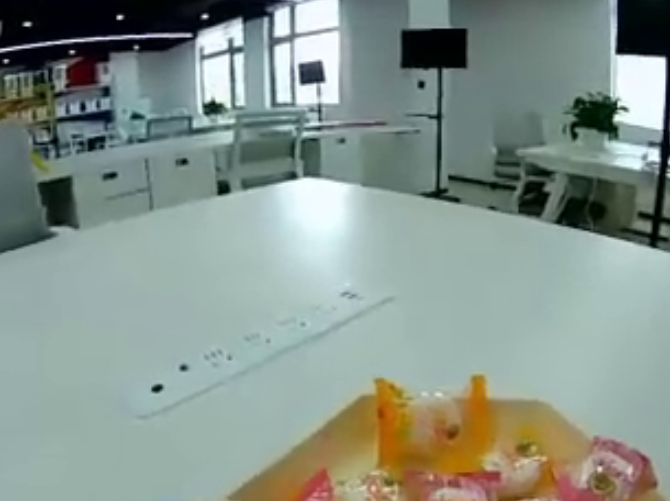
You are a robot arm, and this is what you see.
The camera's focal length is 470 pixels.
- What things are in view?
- Wrapped snacks, tray, tables, socket strip, chairs, screens, plants, shelves
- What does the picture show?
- A bright office-like room with a white table in front, holding a built-in socket strip and a tray of wrapped snacks.
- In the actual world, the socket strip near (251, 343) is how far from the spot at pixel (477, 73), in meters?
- 5.0 metres
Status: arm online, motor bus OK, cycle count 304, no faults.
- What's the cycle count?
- 304 cycles
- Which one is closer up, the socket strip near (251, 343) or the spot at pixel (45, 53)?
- the socket strip near (251, 343)
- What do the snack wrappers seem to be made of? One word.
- Plastic
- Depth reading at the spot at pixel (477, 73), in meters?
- 4.7 metres
